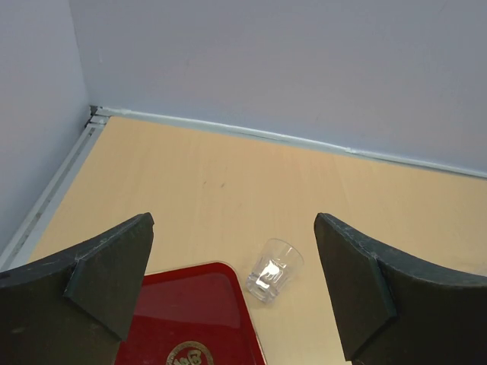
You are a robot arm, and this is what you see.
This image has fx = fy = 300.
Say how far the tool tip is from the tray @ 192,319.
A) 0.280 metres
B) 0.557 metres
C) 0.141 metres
A) 0.280 metres
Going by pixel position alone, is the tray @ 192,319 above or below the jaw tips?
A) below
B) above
A) below
